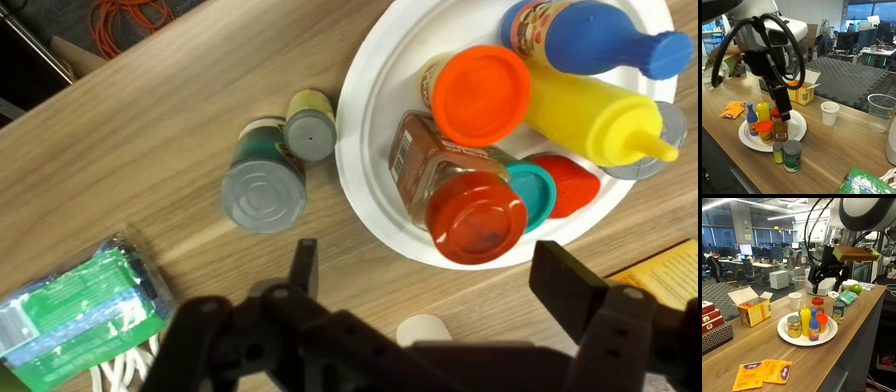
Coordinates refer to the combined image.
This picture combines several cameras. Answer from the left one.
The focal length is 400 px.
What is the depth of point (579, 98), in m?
0.188
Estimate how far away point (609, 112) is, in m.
0.171
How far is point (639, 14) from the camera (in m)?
0.228
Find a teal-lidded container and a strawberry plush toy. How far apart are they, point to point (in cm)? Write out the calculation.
Teal-lidded container: pixel (534, 191), depth ≈ 23.8 cm
Strawberry plush toy: pixel (575, 187), depth ≈ 25.1 cm
Offset in the image plane ≈ 3.2 cm
Depth offset = 25.1 - 23.8 = 1.3 cm
Distance = √(offset in the image plane² + depth offset²) = √(3.2² + 1.3²) = 3.5 cm
